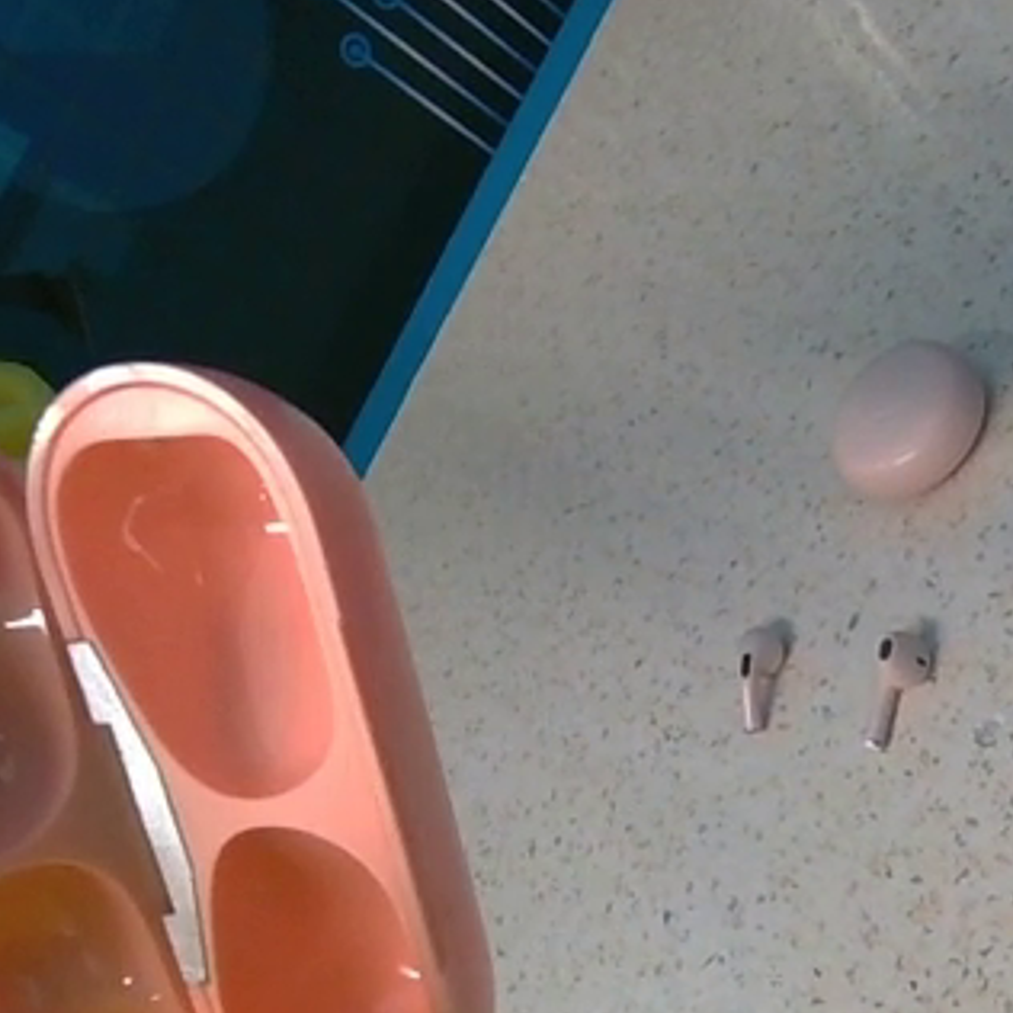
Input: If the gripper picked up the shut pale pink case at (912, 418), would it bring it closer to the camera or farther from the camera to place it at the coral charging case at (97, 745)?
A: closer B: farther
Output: A: closer
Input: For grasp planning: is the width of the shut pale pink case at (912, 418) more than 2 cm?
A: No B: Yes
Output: B: Yes
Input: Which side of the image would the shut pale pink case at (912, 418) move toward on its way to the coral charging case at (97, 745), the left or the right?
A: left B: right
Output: A: left
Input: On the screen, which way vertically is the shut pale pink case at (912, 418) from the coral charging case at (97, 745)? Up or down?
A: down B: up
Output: B: up
